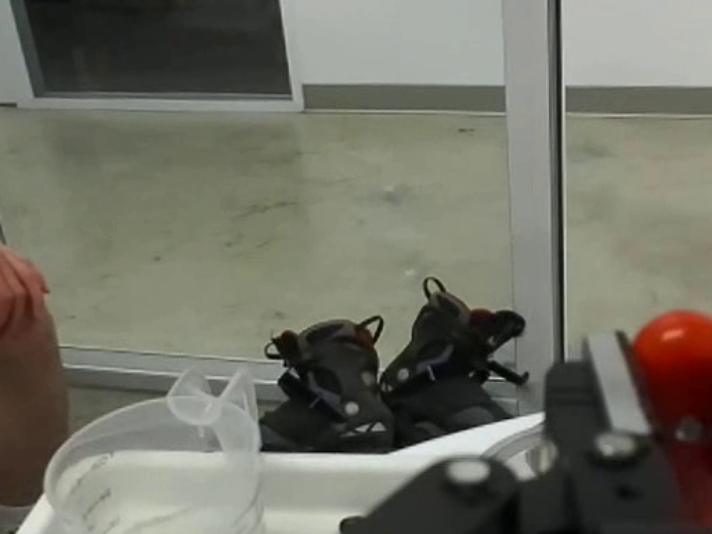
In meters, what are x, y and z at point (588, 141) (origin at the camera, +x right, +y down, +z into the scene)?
(0.717, -0.387, 3.077)

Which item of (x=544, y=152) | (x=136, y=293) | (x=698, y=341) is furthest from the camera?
(x=136, y=293)

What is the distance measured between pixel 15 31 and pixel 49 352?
99.63 inches

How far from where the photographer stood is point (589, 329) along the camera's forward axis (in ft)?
6.833

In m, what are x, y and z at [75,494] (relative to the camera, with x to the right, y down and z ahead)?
(-0.108, 0.089, 0.412)

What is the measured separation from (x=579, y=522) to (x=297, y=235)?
2.459 m

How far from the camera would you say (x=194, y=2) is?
10.951ft

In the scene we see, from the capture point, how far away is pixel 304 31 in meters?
3.145

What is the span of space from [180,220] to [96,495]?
234.6 centimetres

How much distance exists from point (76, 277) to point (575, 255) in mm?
1173

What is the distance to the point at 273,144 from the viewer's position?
125.92 inches

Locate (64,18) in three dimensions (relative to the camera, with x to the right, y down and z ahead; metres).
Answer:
(-0.938, -0.810, 3.496)

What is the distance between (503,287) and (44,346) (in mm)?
1212

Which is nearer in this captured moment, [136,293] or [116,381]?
[116,381]

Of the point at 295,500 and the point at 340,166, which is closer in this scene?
the point at 295,500

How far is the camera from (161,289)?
2.379 metres

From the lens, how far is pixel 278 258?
8.085 ft

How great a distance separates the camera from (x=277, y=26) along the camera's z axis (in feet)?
10.846

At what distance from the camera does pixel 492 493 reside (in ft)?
0.380

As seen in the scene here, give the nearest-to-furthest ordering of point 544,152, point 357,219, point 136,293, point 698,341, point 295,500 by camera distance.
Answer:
point 698,341 < point 295,500 < point 544,152 < point 136,293 < point 357,219

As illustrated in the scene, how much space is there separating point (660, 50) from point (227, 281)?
61.81 inches

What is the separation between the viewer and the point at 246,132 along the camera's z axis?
333.0 centimetres

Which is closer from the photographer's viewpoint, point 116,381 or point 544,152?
point 544,152
